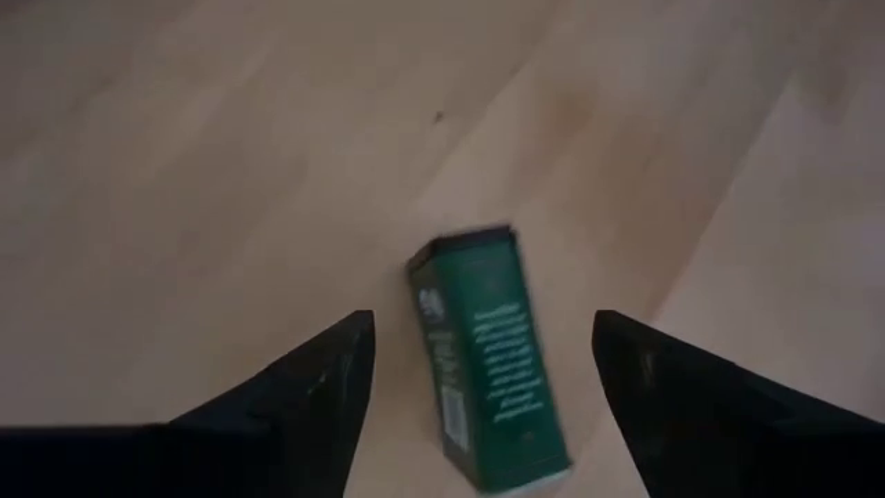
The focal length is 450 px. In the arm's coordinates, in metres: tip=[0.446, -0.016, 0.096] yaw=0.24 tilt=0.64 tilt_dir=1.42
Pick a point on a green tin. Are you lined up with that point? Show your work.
Green tin: pixel (487, 356)
Spot straight below the gripper: (446, 338)
Offset right in the image ≈ 0.011 m
Offset up in the image ≈ -0.006 m
Image right, in the arm's axes = (cos(yaw), sin(yaw)) = (cos(0.24), sin(0.24)) = (0.971, 0.238)
Image up, in the arm's axes = (-sin(yaw), cos(yaw)) = (-0.238, 0.971)
Move = offset right × image right + offset up × image up = 0.011 × (0.971, 0.238) + (-0.006) × (-0.238, 0.971) = (0.012, -0.003) m
Goal = tip + move = (0.446, -0.016) + (0.012, -0.003) = (0.458, -0.019) m
Length of the move = √(0.012² + (-0.003)²) = 0.012 m
Lined up (within 0.02 m)? 0.012 < 0.02, so yes
